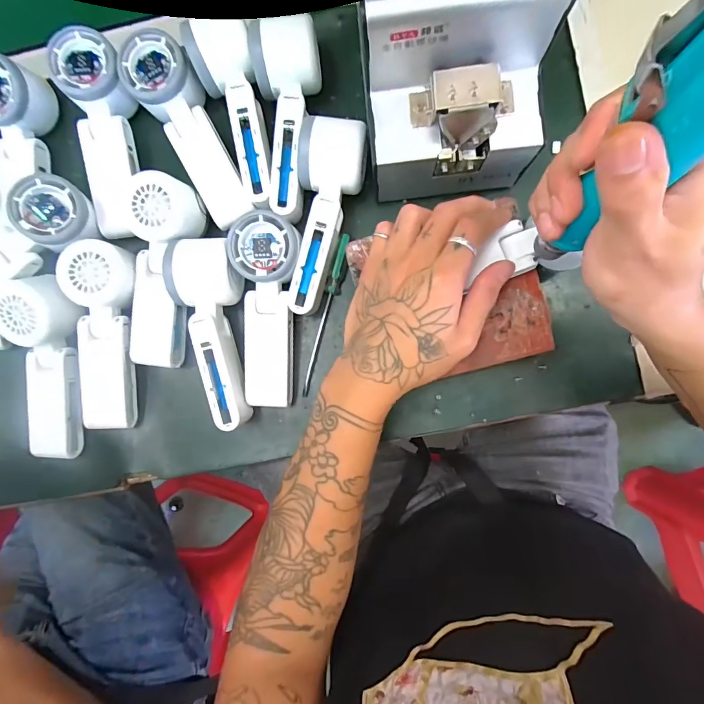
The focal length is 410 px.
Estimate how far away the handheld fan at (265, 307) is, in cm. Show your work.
Edge pixels: (265, 209), (255, 407)
True size ≈ 17.4 cm
Size in pixels = √((265 - 255)² + (407 - 209)²) = 198 px
Depth = focal length × true size / size in pixels = 410 × 17.4 / 198 = 36.0 cm
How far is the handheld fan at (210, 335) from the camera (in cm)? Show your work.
Edge pixels: (183, 239), (247, 421)
True size ≈ 17.0 cm
Size in pixels = √((247 - 183)² + (421 - 239)²) = 193 px
Depth = focal length × true size / size in pixels = 410 × 17.0 / 193 = 36.1 cm
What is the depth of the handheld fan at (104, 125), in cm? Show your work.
Edge pixels: (66, 27), (131, 237)
True size ≈ 19.8 cm
Size in pixels = √((131 - 66)² + (237 - 27)²) = 220 px
Depth = focal length × true size / size in pixels = 410 × 19.8 / 220 = 36.9 cm
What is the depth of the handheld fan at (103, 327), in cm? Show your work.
Edge pixels: (94, 239), (99, 429)
True size ≈ 16.9 cm
Size in pixels = √((99 - 94)² + (429 - 239)²) = 190 px
Depth = focal length × true size / size in pixels = 410 × 16.9 / 190 = 36.5 cm
